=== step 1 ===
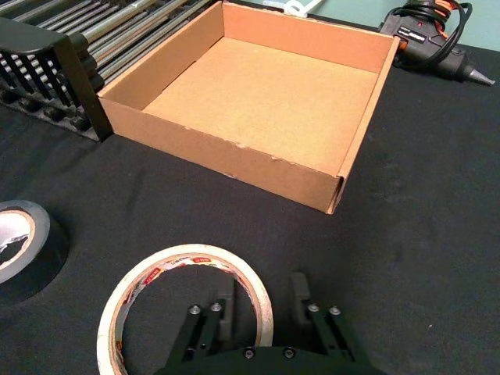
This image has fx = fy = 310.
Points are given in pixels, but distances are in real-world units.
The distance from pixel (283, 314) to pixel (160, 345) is 6.9 centimeters.
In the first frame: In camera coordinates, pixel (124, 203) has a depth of 22.2 centimeters.
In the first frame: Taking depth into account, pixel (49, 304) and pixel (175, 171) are 11.8 centimeters apart.
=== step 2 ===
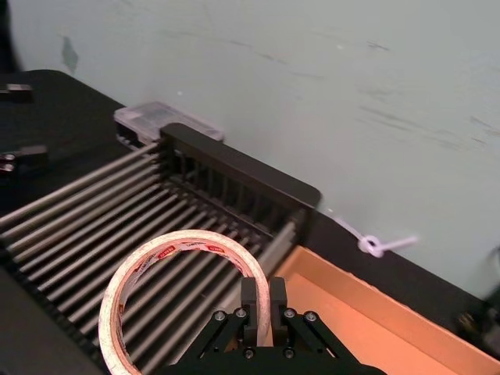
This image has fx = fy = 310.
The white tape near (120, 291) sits 17.5 centimeters from the camera.
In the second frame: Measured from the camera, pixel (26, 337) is 17.8 centimeters away.
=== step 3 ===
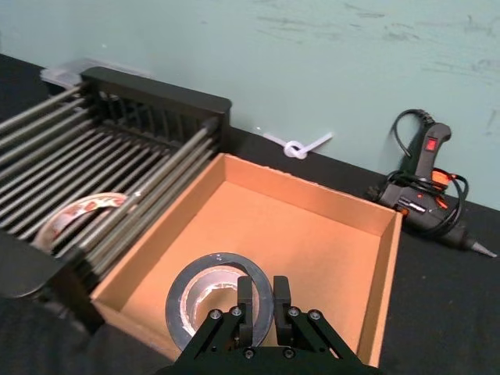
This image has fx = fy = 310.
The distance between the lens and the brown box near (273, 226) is 32.7 centimeters.
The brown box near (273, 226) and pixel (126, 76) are 26.4 centimeters apart.
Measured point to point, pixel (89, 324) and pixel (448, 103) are 38.3 centimeters apart.
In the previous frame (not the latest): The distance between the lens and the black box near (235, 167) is 33.5 centimeters.
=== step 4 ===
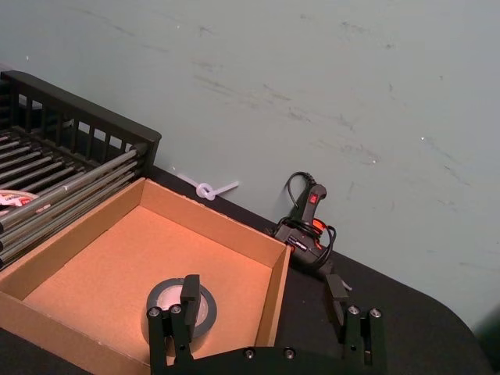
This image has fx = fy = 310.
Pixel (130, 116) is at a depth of 47.9 centimeters.
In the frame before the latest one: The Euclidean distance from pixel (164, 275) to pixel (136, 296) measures 2.9 centimeters.
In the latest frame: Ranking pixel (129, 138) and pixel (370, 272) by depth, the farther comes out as pixel (370, 272).
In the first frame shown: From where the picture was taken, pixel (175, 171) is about 24.0 centimeters away.
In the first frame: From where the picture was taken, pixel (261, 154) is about 19.9 centimeters away.
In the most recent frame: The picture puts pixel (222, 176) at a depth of 47.3 centimeters.
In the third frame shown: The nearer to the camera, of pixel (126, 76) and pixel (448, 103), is pixel (448, 103).
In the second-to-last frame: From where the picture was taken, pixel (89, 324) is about 23.3 centimeters away.
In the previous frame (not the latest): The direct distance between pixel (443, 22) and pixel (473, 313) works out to 25.8 centimeters.
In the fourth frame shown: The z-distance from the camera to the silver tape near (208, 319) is 24.3 centimeters.
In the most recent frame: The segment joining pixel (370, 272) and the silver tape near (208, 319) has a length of 30.3 centimeters.
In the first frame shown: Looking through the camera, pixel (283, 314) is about 17.3 centimeters away.
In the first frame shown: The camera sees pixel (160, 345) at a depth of 16.4 centimeters.
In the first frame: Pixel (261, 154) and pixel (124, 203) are 10.6 centimeters apart.
